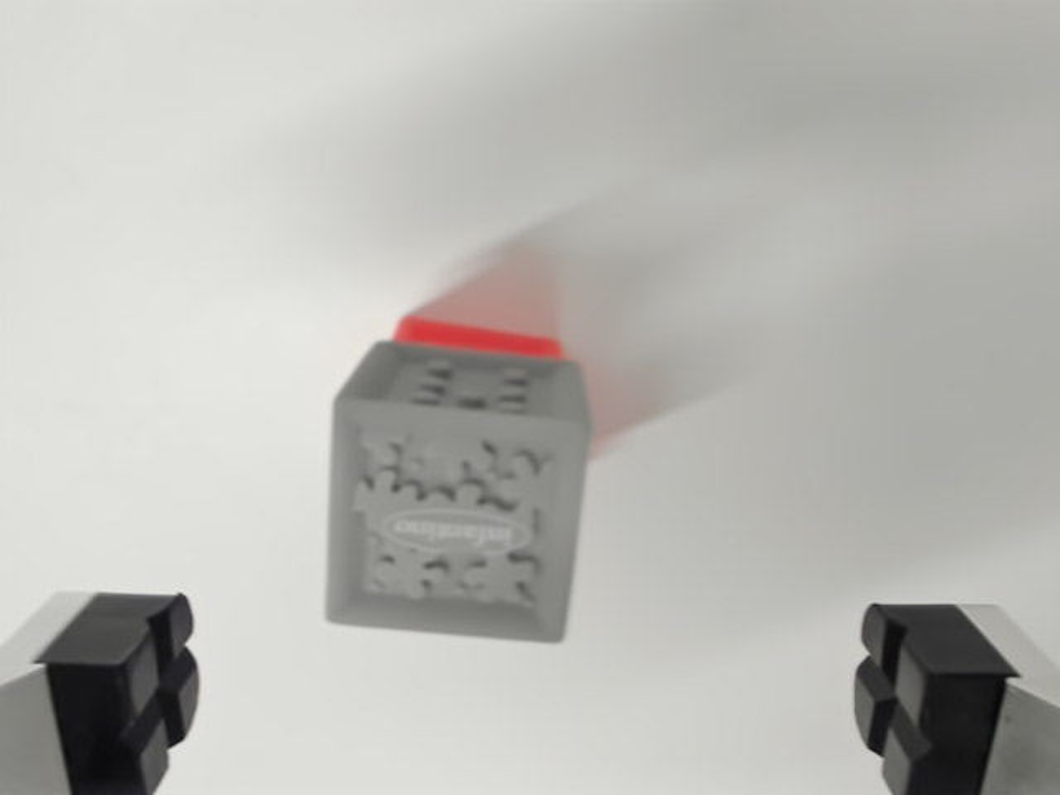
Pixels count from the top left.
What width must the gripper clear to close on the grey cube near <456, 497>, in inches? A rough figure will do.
Probably around 2in.
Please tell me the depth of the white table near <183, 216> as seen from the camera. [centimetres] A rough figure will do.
Roughly 27cm from the viewpoint.
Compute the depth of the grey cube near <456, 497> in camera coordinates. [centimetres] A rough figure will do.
The grey cube near <456, 497> sits about 19cm away.
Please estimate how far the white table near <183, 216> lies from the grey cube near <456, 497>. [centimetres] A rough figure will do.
My estimate is 15cm.
